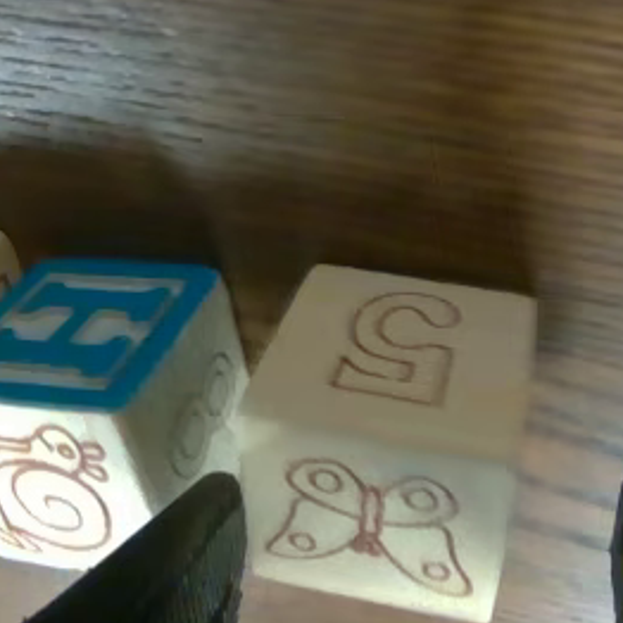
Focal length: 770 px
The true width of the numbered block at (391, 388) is 30 millimetres.
